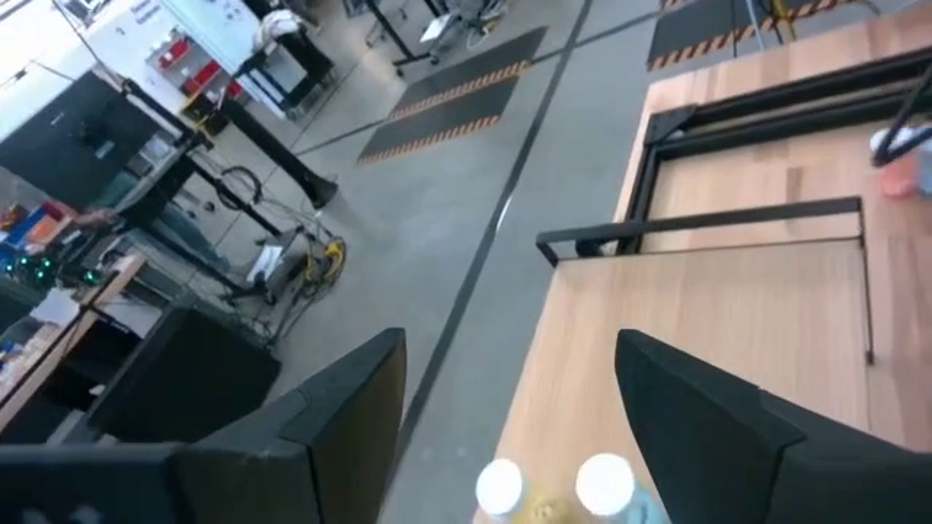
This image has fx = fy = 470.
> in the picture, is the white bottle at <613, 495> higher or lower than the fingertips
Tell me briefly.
In the picture, the white bottle at <613, 495> appears lower than the fingertips.
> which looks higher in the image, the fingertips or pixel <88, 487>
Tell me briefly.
The fingertips are higher in the image.
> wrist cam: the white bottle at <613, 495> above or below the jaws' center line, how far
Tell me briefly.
Estimate: 10.4 cm down.
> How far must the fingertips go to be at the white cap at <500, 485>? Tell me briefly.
Distance is 15.0 cm.
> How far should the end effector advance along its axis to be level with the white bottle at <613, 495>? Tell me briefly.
Something like 5.8 cm.
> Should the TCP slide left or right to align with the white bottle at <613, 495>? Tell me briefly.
I'm going with right.
